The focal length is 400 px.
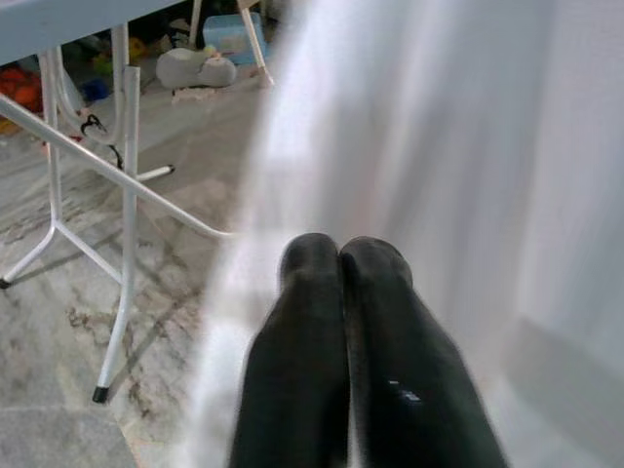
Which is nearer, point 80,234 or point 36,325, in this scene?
point 36,325

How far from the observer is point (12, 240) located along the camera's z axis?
3.941 ft

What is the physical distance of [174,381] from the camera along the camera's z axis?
87.4 cm

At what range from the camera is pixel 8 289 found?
1.07 m

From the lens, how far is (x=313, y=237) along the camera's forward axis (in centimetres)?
9.9

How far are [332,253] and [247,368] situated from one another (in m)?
0.03

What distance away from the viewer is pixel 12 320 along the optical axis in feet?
3.28

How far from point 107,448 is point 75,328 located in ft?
1.05

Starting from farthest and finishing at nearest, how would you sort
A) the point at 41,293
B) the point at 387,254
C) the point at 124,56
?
the point at 41,293 → the point at 124,56 → the point at 387,254

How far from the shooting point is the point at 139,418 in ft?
2.71

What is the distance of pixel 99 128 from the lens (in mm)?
845

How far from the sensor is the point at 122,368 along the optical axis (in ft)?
2.95

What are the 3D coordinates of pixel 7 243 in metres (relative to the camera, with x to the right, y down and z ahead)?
(-0.936, 0.033, 1.196)

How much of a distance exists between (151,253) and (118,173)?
458mm

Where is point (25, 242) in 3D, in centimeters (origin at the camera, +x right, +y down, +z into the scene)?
(-88.0, 3.0, 119.5)

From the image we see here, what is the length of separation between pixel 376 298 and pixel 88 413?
0.99 meters

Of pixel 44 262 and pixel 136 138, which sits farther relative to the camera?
pixel 44 262

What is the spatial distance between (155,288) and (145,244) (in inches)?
6.87

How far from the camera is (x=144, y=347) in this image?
93.2 cm

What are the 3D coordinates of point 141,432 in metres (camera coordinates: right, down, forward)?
(-0.358, 0.409, 0.808)

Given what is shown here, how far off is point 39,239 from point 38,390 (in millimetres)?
512

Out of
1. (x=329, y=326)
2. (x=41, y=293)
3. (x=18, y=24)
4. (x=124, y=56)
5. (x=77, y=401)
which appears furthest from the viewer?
(x=41, y=293)

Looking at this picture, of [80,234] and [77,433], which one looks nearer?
[77,433]
